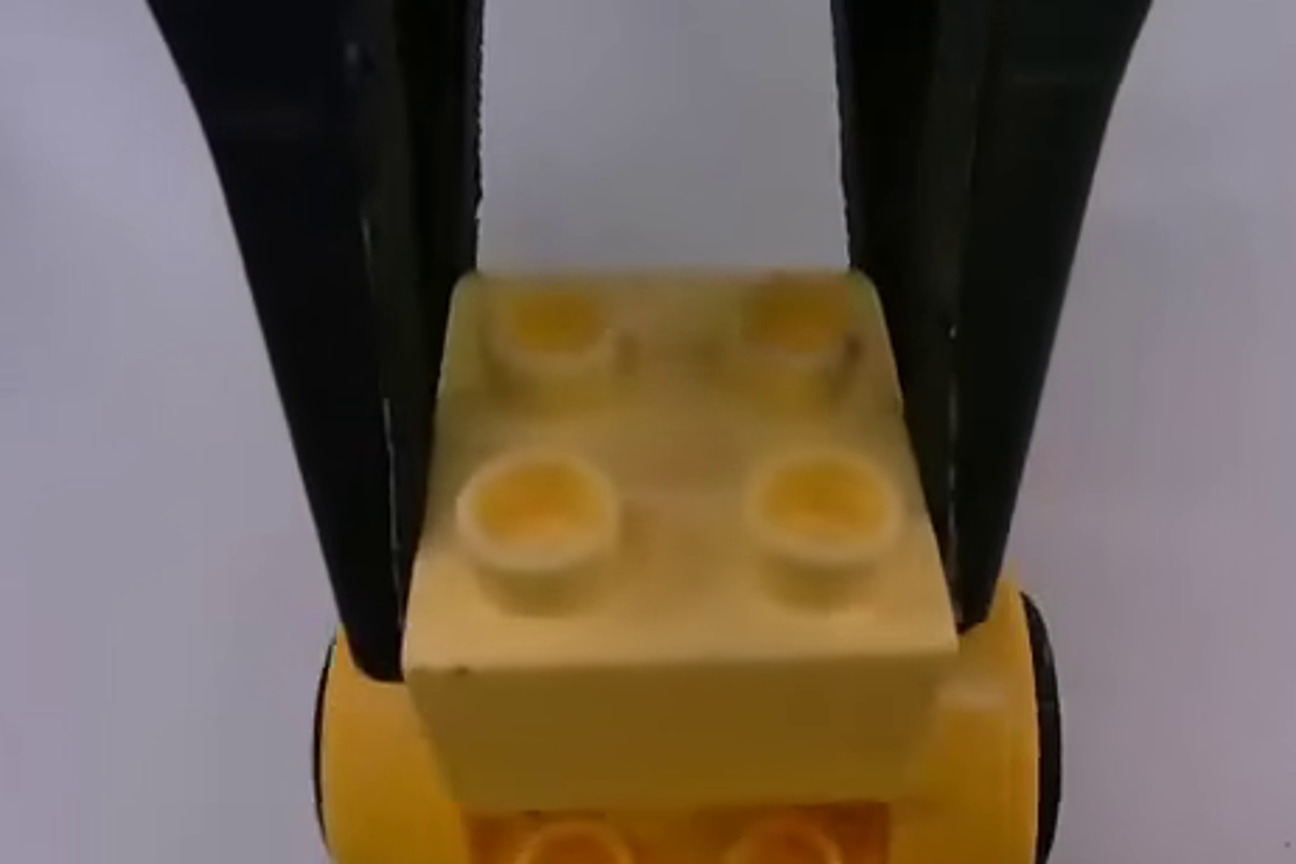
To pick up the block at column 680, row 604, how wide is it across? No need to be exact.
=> 0.03 meters, roughly.
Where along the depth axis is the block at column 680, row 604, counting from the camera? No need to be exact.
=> I'd say 0.07 meters.
